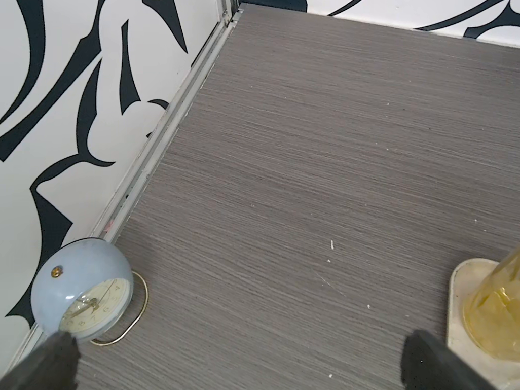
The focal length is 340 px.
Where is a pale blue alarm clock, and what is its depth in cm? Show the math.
Pixel: (84, 280)
Endpoints: (49, 258), (114, 323)
Apparent size = sqrt((114 - 49)**2 + (323 - 258)**2) = 92 px
True size ~ 8.6 cm
Distance from the camera = focal length * true size / apparent size = 340 * 8.6 / 92 = 31.8 cm
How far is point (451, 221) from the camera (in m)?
0.376
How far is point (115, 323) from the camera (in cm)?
35.7
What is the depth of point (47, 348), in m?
0.078
